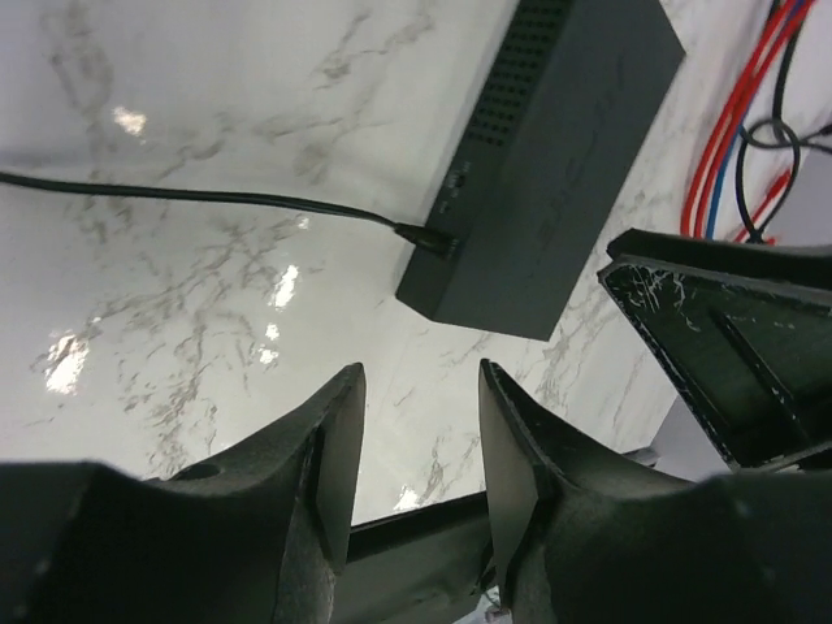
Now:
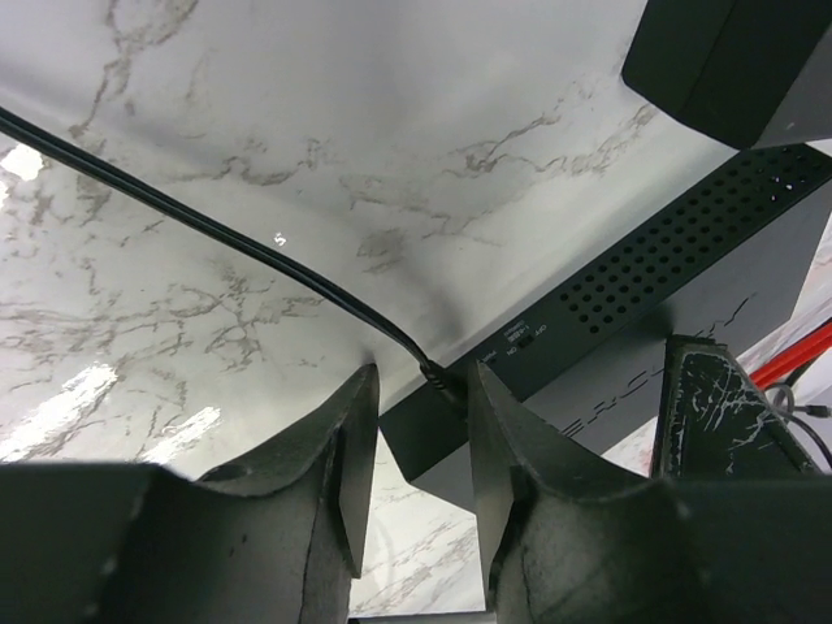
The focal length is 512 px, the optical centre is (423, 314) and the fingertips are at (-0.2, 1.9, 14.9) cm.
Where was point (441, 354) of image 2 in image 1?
[413, 217]
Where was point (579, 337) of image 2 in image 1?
[492, 156]
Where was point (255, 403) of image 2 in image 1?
[298, 314]
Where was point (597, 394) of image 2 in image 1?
[541, 195]
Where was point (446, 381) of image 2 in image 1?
[418, 234]
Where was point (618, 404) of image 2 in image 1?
[572, 196]
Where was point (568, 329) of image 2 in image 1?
[483, 155]
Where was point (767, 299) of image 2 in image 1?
[643, 53]
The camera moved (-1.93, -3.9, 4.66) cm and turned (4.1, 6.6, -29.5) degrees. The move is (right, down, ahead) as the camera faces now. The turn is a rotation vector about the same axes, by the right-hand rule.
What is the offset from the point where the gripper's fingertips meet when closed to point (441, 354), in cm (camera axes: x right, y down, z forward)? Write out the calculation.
Match in image 1: (413, 217)
Lens distortion: small
Corrected for the turn = (413, 217) rotated by (-4.1, -6.6, 29.5) degrees = (396, 245)
Parallax in y = 245 - 354 = -109 px
Pixels from centre = 245 - 314 = -69 px
Depth = (focal length * move down - pixels from centre * move ahead) / parallax = (512 * (-3.9) - (-69) * 4.66) / (-109) = (-1996.8 - (-321.54)) / (-109) = -1675.26 / (-109) = 15.4 cm
Right of the camera = (x - centre x) * depth / focal length = (441 - 423) * 15.4 / 512 = 0.5 cm
Down from the camera = (y - centre y) * depth / focal length = (354 - 314) * 15.4 / 512 = 1.2 cm
From the fingertips = (right, down, depth) - fingertips = (0.5, 1.2, 15.4) - (-0.2, 1.9, 14.9) = (0.7, -0.7, 0.5) cm
Between the fingers? maybe
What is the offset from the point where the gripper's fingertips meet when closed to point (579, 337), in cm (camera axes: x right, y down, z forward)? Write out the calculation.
Match in image 1: (492, 156)
Lens distortion: small
Corrected for the turn = (492, 156) rotated by (-4.1, -6.6, 29.5) degrees = (492, 234)
Parallax in y = 234 - 337 = -103 px
Pixels from centre = 234 - 314 = -80 px
Depth = (focal length * move down - pixels from centre * move ahead) / parallax = (512 * (-3.9) - (-80) * 4.66) / (-103) = (-1996.8 - (-372.8)) / (-103) = -1624 / (-103) = 15.8 cm
Right of the camera = (x - centre x) * depth / focal length = (579 - 423) * 15.8 / 512 = 4.8 cm
Down from the camera = (y - centre y) * depth / focal length = (337 - 314) * 15.8 / 512 = 0.7 cm
From the fingertips = (right, down, depth) - fingertips = (4.8, 0.7, 15.8) - (-0.2, 1.9, 14.9) = (5.0, -1.2, 0.9) cm
Between the fingers? maybe
